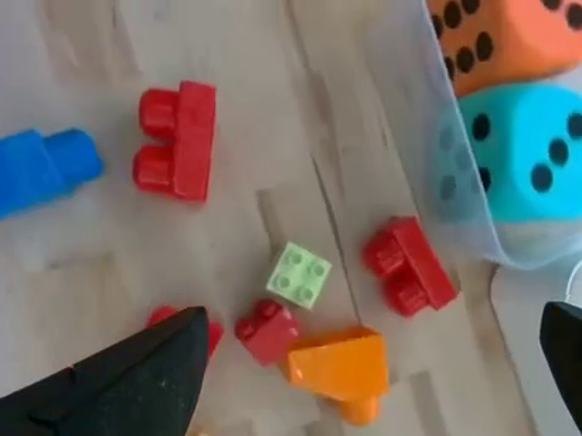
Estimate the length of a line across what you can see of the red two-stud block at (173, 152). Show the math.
Actual span ≈ 5.8 cm
Edge pixels: (169, 194), (180, 85)
Span in pixels = √((180 − 169)² + (194 − 85)²) = 110 px
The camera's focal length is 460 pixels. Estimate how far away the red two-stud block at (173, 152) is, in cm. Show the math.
Depth = focal length × actual span / span in pixels = 460 × 5.8 / 110 = 24.3 cm
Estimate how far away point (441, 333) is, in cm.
34.1
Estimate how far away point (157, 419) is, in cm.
8.2
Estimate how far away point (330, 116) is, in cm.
30.8
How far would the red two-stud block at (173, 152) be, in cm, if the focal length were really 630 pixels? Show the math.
Depth = focal length × actual span / span in pixels = 630 × 5.8 / 110 = 33.2 cm
